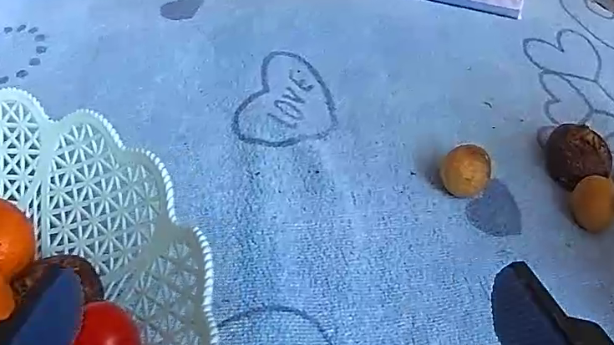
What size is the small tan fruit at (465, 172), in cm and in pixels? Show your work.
Actual size ≈ 2.5 cm
Edges: (465, 144), (465, 196)
Size in pixels = 196 - 144 = 52 px
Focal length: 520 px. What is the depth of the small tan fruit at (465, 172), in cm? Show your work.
Distance from the camera = focal length × actual size / size in pixels = 520 × 2.5 / 52 = 25.0 cm
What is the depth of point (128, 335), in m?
0.16
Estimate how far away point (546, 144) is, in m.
0.26
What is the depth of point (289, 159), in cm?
25.8
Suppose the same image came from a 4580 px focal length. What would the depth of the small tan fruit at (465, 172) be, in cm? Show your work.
Distance from the camera = focal length × actual size / size in pixels = 4580 × 2.5 / 52 = 220.2 cm
